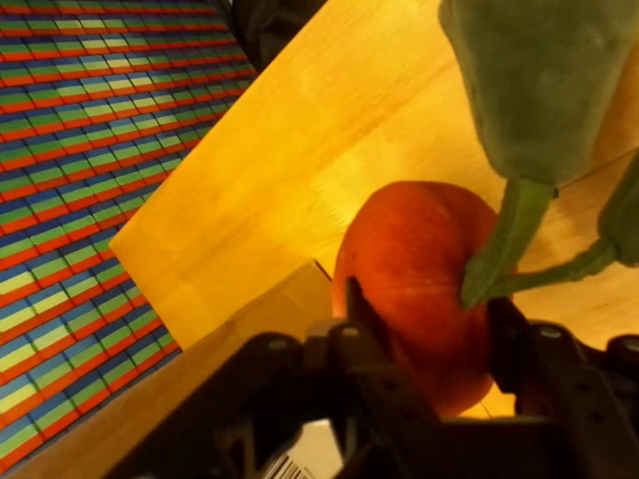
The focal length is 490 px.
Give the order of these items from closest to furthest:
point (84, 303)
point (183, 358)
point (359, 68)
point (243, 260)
point (183, 358), point (359, 68), point (243, 260), point (84, 303)

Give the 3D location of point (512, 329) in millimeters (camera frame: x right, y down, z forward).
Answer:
(53, 25, 132)

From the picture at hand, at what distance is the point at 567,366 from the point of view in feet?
0.339

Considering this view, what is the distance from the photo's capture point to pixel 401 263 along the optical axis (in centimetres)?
14.8

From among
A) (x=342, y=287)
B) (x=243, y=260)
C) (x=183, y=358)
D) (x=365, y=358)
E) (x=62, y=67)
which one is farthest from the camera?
(x=62, y=67)

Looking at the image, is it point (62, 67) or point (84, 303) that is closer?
point (84, 303)

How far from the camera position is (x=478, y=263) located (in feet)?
0.462

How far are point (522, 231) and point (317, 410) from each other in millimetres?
72

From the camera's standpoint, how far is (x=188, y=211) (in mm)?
373

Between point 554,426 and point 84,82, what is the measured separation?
0.906 metres

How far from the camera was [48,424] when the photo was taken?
0.580 meters

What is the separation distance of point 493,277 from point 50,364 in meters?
0.623

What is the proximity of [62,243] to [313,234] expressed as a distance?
1.677 feet

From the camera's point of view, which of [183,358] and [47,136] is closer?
[183,358]

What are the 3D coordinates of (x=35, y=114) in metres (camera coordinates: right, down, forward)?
(-0.422, -0.187, 0.740)

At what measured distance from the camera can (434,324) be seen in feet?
0.458

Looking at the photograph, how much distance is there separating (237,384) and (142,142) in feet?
2.753

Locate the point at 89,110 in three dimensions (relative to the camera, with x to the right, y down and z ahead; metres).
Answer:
(-0.376, -0.212, 0.812)

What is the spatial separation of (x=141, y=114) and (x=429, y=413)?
0.906m

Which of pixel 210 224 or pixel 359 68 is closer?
pixel 359 68

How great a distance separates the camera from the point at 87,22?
0.880 meters

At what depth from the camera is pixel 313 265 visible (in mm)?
321

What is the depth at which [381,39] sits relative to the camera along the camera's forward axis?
0.247 meters
